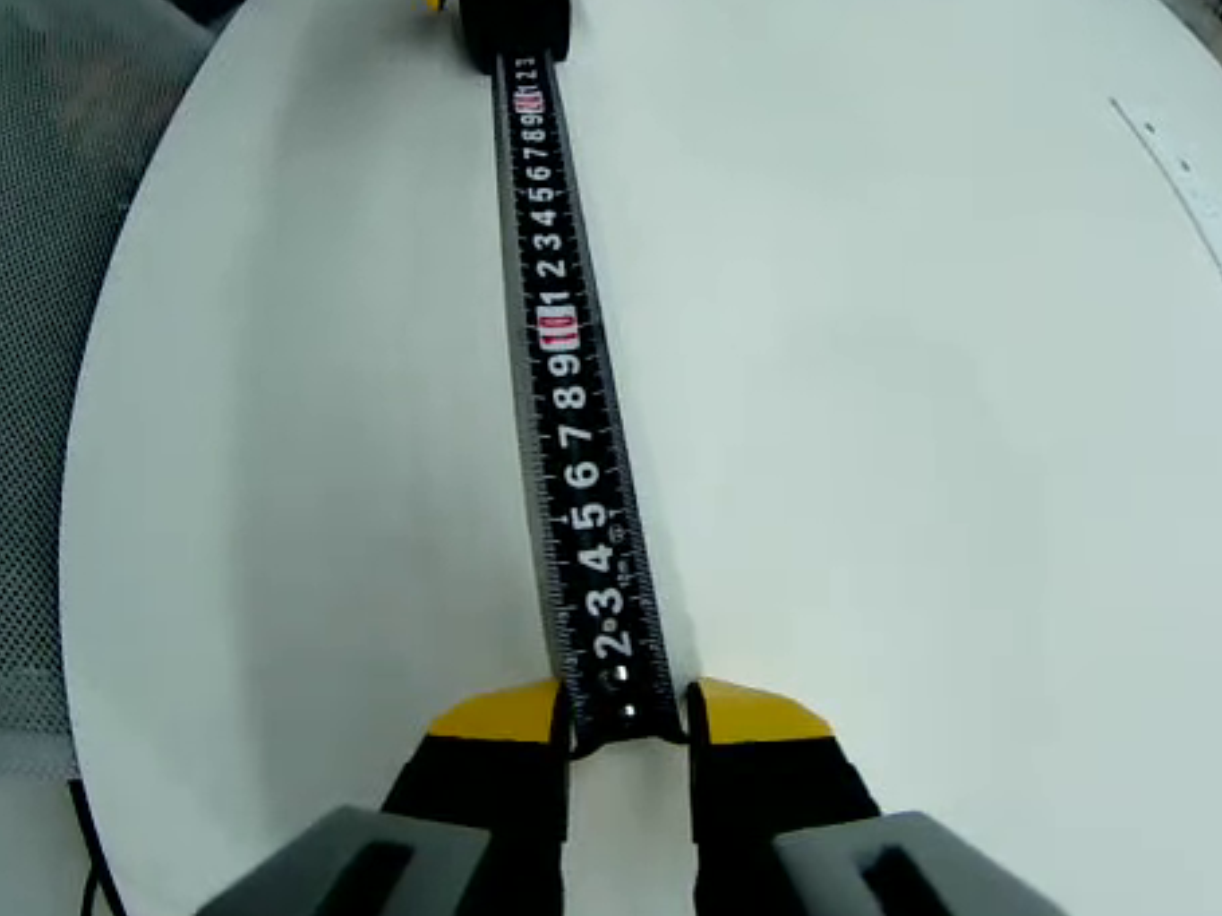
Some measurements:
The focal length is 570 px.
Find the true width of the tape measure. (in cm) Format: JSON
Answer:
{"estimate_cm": 2.4}
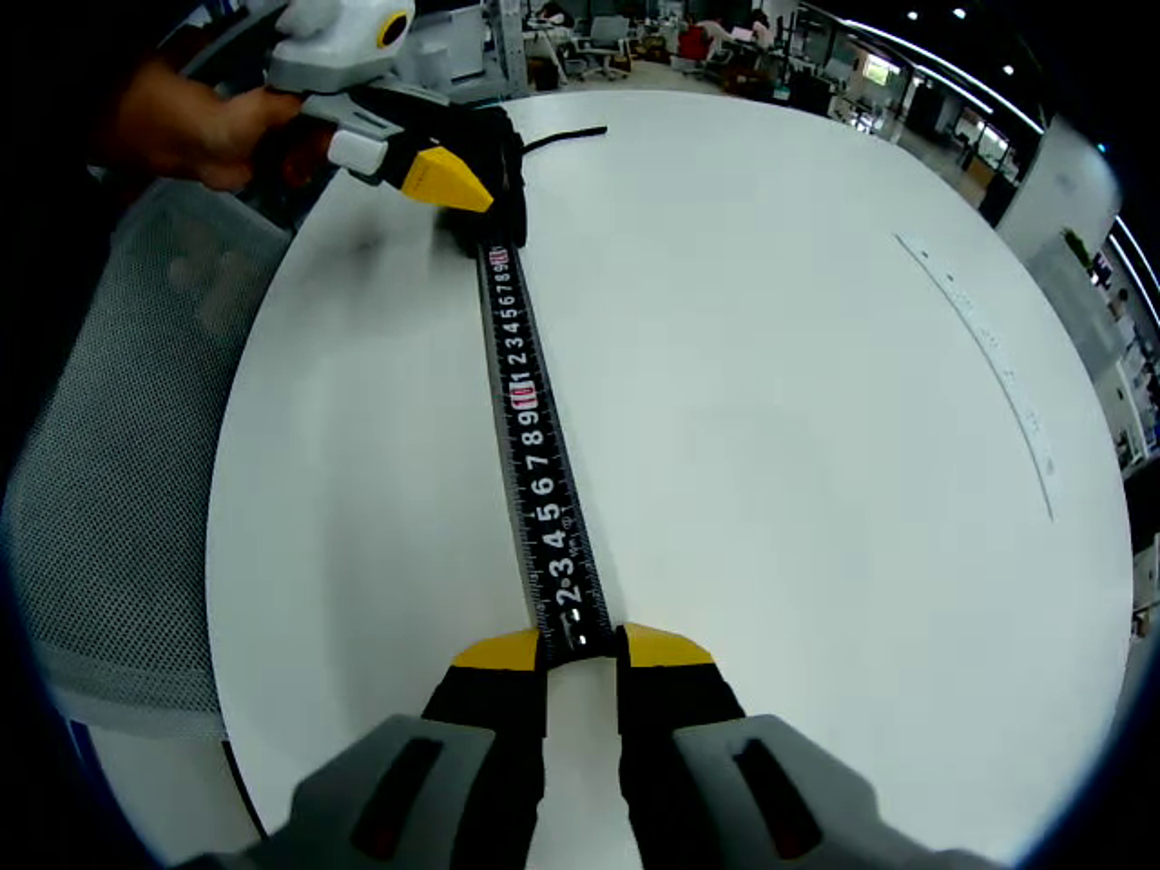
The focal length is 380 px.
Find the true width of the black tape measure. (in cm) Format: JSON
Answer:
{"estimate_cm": 2.3}
